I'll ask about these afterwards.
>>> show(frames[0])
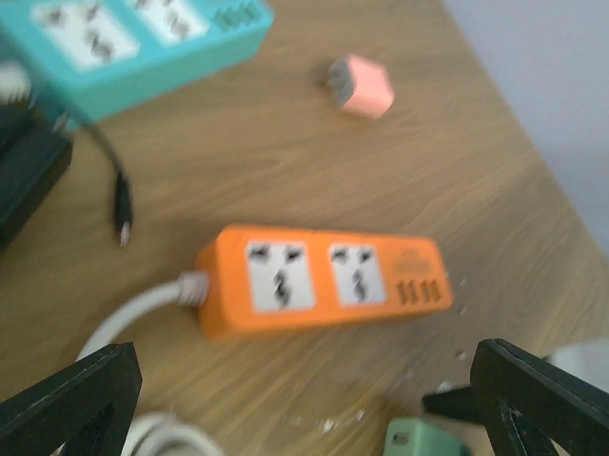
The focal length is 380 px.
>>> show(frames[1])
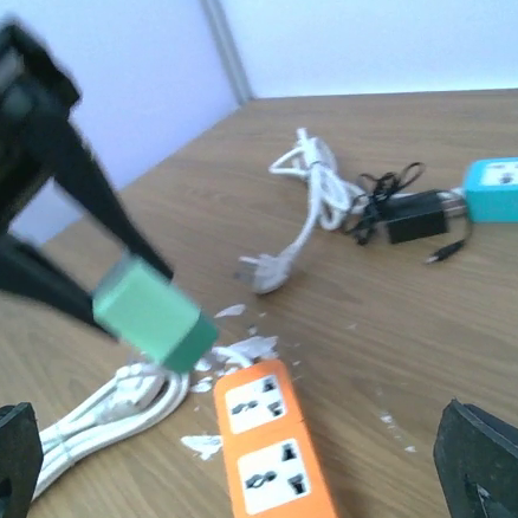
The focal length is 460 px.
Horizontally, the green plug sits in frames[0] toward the right.
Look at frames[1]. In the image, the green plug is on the left.
